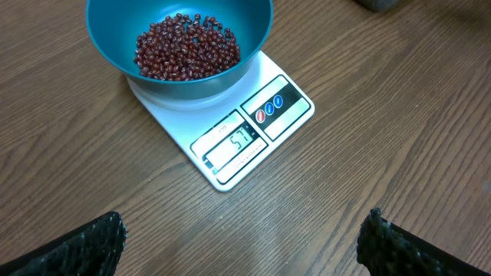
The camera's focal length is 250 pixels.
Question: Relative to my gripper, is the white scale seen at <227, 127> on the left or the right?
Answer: left

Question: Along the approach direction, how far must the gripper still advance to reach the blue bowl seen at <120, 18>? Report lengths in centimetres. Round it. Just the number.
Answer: 21

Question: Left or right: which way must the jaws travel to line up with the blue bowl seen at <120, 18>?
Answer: left

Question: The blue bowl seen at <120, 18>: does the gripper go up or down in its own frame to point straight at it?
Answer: up

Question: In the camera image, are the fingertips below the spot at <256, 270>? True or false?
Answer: false

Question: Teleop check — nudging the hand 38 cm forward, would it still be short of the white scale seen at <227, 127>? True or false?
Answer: false

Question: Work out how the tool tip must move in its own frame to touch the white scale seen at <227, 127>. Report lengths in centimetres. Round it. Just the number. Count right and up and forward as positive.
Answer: (-2, -4, 18)

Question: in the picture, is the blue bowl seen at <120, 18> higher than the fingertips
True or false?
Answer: true

